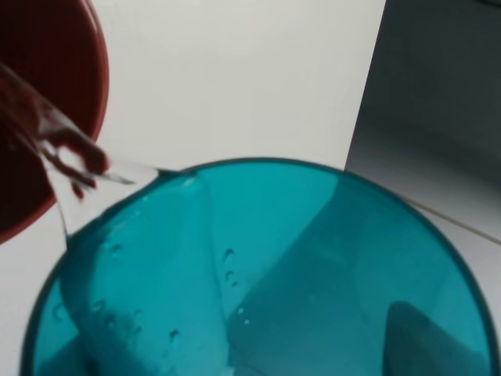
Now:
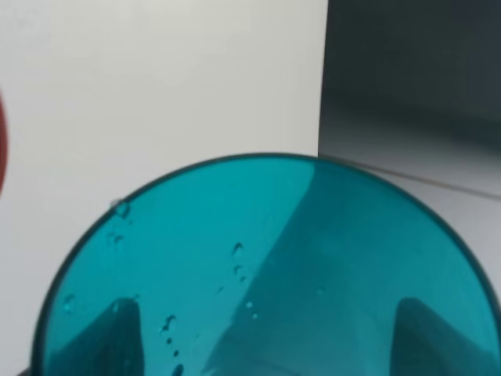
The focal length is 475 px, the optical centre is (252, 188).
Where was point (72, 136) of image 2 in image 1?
[132, 101]
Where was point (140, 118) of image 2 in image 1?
[195, 95]
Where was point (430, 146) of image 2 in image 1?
[459, 170]
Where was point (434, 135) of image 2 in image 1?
[465, 160]
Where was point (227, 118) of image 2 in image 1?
[273, 109]
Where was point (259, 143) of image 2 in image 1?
[297, 139]
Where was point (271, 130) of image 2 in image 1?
[310, 128]
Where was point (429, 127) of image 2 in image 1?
[461, 151]
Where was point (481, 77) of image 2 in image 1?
out of view
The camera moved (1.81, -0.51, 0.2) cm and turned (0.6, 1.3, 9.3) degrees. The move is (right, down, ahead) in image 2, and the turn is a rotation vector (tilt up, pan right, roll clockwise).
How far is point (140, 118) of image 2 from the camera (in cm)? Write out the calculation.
In image 1: (195, 95)
Lens distortion: small
Without the rotation = (195, 95) rotated by (-0.6, -1.3, -9.3) degrees = (170, 111)
Disparity in x = 170 - 140 = 30 px
Pixels from centre = 170 - 252 = -82 px
Depth = (focal length * move right - pixels from centre * move ahead) / disparity = (475 * 1.81 - (-82) * 0.2) / 30 = (859.75 - (-16.4)) / 30 = 876.15 / 30 = 29.2 cm
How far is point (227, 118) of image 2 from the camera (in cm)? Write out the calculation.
In image 1: (273, 109)
Lens distortion: small
Without the rotation = (273, 109) rotated by (-0.6, -1.3, -9.3) degrees = (250, 113)
Disparity in x = 250 - 227 = 23 px
Pixels from centre = 250 - 252 = -2 px
Depth = (focal length * move right - pixels from centre * move ahead) / disparity = (475 * 1.81 - (-2) * 0.2) / 23 = (859.75 - (-0.4)) / 23 = 860.15 / 23 = 37.4 cm
